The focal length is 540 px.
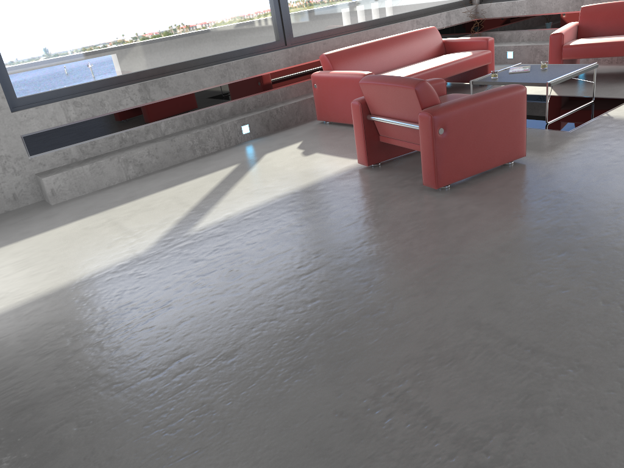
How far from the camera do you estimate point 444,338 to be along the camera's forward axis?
8.70ft

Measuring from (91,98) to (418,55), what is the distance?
4.53 meters

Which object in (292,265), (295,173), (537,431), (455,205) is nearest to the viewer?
(537,431)

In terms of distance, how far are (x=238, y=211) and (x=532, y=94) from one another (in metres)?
4.49

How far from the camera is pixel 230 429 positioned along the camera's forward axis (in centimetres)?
231

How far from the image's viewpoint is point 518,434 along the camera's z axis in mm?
2049

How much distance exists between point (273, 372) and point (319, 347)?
28cm

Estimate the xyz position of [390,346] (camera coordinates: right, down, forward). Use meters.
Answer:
(0.39, 0.55, 2.66)

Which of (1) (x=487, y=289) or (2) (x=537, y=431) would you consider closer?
(2) (x=537, y=431)

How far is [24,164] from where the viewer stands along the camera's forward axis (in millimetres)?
5764

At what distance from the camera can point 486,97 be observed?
4.33 metres

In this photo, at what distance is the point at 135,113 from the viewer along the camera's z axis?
20.9 feet

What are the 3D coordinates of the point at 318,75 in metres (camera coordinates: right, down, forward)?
(0.08, -2.05, 6.97)

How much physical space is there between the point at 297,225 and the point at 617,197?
7.57ft

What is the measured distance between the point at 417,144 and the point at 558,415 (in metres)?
2.96

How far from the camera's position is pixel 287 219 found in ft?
14.3

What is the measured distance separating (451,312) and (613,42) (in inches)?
221

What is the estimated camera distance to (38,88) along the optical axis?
5.81m

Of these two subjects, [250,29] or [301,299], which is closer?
[301,299]

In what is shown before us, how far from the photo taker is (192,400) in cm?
251

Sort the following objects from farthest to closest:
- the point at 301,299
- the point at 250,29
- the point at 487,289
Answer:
1. the point at 250,29
2. the point at 301,299
3. the point at 487,289

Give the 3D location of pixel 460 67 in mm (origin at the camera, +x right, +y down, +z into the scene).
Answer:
(2000, -2238, 7256)

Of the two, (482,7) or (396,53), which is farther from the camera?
(482,7)
